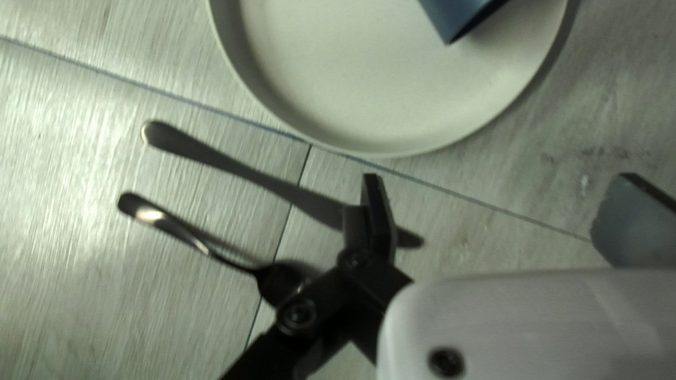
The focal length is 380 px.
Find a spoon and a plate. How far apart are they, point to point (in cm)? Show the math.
Spoon: pixel (280, 280), depth ≈ 30.5 cm
Plate: pixel (381, 93), depth ≈ 28.8 cm
Difference in the image plane ≈ 16.7 cm
Depth difference = 30.5 - 28.8 = 1.7 cm
Total distance = √(difference in the image plane² + depth difference²) = √(16.7² + 1.7²) = 16.8 cm
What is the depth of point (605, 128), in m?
0.287
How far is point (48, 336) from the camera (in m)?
0.338
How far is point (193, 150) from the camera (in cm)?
30.4
